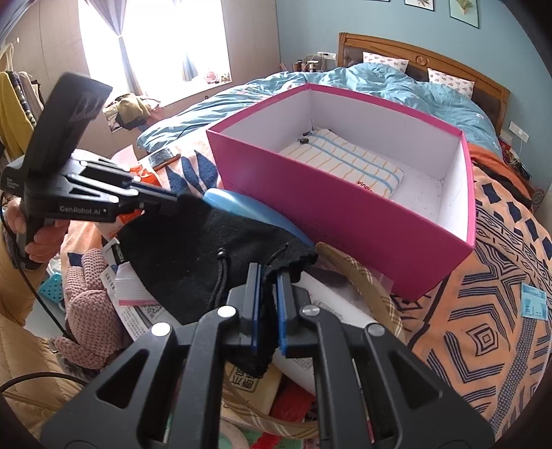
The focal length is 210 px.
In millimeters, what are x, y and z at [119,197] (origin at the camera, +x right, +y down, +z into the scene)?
(-117, -15, 138)

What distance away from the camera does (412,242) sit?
0.133 metres

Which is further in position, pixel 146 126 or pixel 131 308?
pixel 146 126

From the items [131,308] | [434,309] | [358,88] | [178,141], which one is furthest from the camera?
[358,88]

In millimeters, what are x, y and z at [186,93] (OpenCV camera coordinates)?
(-905, -1370, 1962)

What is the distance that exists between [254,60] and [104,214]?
2763 millimetres

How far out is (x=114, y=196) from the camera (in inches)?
5.36

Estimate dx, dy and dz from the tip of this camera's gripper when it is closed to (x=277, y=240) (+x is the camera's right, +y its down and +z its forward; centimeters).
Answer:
(0.6, -2.0, 1.4)

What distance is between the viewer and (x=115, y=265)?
6.33 inches

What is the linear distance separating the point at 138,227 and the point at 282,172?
145 millimetres

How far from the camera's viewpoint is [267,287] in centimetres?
10.8

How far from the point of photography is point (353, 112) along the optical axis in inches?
12.72

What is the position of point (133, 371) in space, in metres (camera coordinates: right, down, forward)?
(-0.043, 0.050, 0.045)

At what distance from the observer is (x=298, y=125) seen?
0.376 metres

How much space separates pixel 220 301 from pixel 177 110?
2330mm

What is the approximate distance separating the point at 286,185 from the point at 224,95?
1.109 meters

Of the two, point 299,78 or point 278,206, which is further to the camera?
point 299,78

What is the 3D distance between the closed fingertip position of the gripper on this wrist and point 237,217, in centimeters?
5.7

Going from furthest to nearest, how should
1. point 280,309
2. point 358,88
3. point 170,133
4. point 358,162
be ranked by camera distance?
point 358,88, point 170,133, point 358,162, point 280,309

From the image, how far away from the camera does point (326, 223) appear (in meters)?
0.193

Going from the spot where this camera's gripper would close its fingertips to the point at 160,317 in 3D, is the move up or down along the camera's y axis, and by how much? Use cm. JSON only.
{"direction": "down", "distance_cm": 4.2}

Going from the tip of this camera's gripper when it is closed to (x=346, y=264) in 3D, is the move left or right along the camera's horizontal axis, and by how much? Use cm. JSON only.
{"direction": "right", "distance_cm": 6.5}

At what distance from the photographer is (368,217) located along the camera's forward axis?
152 millimetres

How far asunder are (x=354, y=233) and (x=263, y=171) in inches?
4.16

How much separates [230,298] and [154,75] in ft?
8.278

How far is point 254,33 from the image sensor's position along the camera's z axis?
72.92 inches

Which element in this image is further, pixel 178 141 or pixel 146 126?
pixel 146 126
